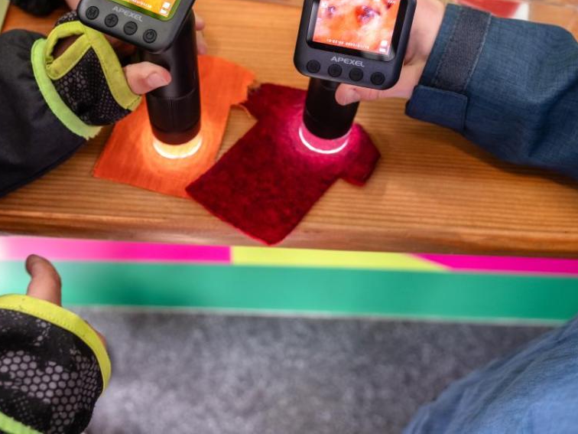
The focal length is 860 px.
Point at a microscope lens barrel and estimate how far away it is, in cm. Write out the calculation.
Position in the image: (179, 92)
Edge pixels: (171, 144), (190, 11)
Size in pixels = √((190 - 171)² + (144 - 11)²) = 134 px
Real size ≈ 9.0 cm
Depth = focal length · real size / size in pixels = 860 · 9.0 / 134 = 57.8 cm
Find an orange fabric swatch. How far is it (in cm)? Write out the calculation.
Position in the image: (161, 170)
Edge pixels: (115, 181), (251, 73)
Size in pixels = √((251 - 115)² + (181 - 73)²) = 174 px
Real size ≈ 12.8 cm
Depth = focal length · real size / size in pixels = 860 · 12.8 / 174 = 63.3 cm
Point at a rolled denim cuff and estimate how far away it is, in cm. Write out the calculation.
Position in the image: (450, 69)
Edge pixels: (432, 123), (470, 8)
Size in pixels = √((470 - 432)² + (123 - 8)²) = 121 px
Real size ≈ 8.2 cm
Depth = focal length · real size / size in pixels = 860 · 8.2 / 121 = 58.3 cm
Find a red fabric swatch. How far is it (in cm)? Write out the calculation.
Position in the image: (277, 168)
Edge pixels: (206, 208), (358, 125)
Size in pixels = √((358 - 206)² + (208 - 125)²) = 173 px
Real size ≈ 12.5 cm
Depth = focal length · real size / size in pixels = 860 · 12.5 / 173 = 62.1 cm
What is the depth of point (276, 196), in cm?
61.0
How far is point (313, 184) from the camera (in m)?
0.616
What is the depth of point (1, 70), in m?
0.572
